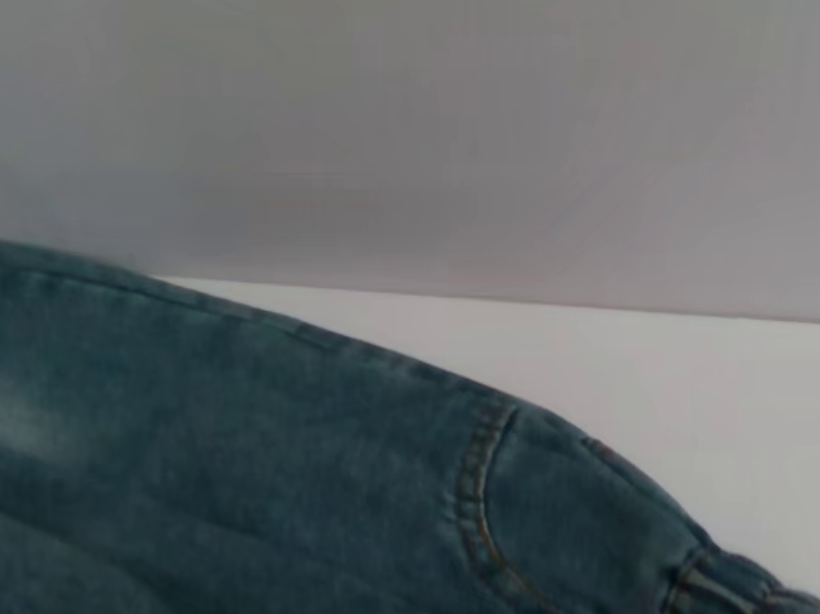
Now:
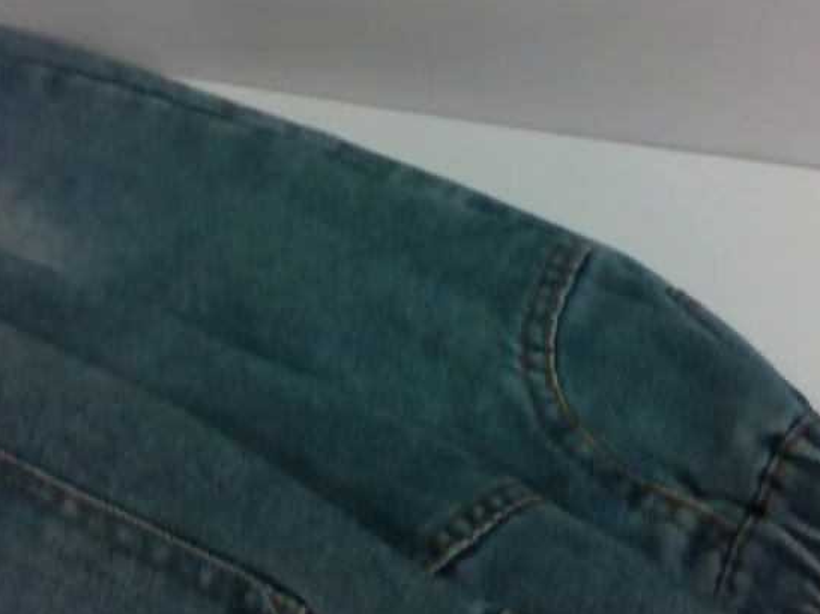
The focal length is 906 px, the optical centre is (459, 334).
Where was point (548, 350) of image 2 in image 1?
[479, 500]
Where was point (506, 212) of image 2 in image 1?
[445, 378]
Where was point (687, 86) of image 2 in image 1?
[589, 266]
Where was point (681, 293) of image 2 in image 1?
[595, 442]
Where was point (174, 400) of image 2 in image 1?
[148, 562]
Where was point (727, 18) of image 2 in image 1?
[610, 215]
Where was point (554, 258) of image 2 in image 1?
[483, 418]
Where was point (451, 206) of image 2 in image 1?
[395, 375]
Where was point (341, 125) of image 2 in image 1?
[299, 308]
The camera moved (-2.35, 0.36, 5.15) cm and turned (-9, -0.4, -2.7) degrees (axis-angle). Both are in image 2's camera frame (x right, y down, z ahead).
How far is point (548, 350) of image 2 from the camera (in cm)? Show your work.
Same point in image 1: (479, 500)
Lens distortion: small
Without the rotation = (479, 500) rotated by (9, 0.4, 2.7) degrees = (481, 357)
Disparity in x = 481 − 548 = -67 px
Pixels from centre = 481 − 459 = 22 px
Depth = (focal length × move right − pixels from centre × move ahead) ÷ disparity = (906 × (-2.35) − 22 × 5.15) ÷ (-67) = (-2129.1 − 113.3) ÷ (-67) = -2242.4 ÷ (-67) = 33.5 cm
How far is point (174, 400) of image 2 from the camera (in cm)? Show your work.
Same point in image 1: (148, 562)
Lens distortion: small
Without the rotation = (148, 562) rotated by (9, 0.4, 2.7) degrees = (156, 401)
Disparity in x = 156 − 174 = -18 px
Pixels from centre = 156 − 459 = -303 px
Depth = (focal length × move right − pixels from centre × move ahead) ÷ disparity = (906 × (-2.35) − (-303) × 5.15) ÷ (-18) = (-2129.1 − (-1560.45)) ÷ (-18) = -568.65 ÷ (-18) = 31.6 cm
